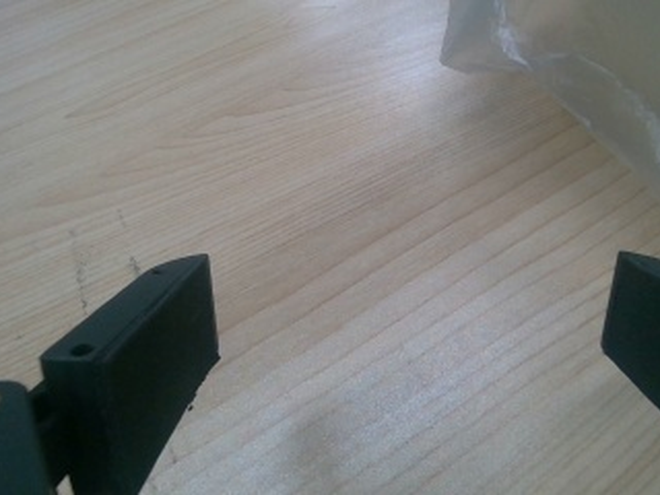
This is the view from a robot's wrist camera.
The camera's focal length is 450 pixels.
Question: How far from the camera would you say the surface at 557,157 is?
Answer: 172 mm

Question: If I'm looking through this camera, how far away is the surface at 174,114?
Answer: 226 mm

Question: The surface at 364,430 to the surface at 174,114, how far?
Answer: 175 mm

